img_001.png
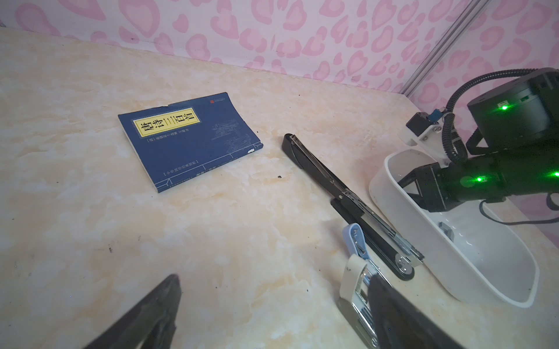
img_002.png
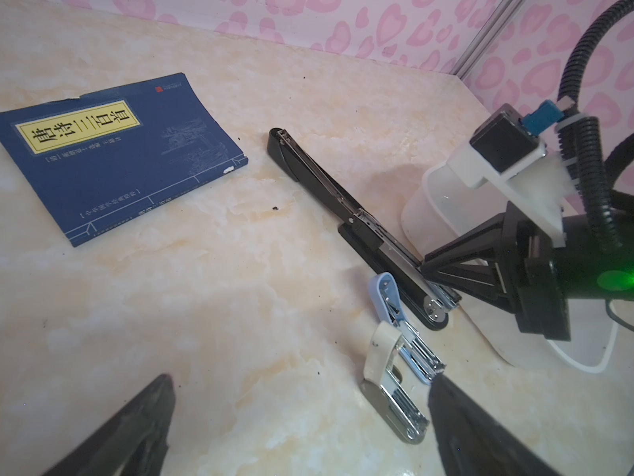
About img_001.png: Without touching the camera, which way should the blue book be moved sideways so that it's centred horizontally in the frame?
right

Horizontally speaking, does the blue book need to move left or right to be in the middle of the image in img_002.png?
right

